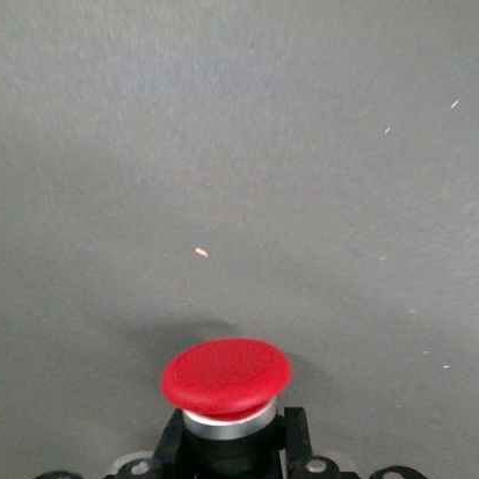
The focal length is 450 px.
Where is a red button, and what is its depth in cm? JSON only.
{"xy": [223, 379], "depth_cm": 13.4}
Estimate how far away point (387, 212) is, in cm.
16.4
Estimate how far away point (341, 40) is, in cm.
15.5
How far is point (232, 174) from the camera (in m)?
0.162
